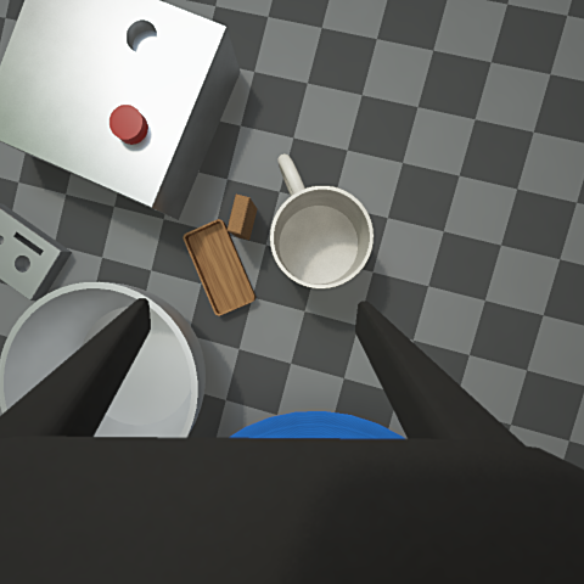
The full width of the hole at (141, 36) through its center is 2.5 cm.
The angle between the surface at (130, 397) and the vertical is 90 deg.
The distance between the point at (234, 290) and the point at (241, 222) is 7.7 cm.
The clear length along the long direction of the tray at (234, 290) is 7.7 cm.
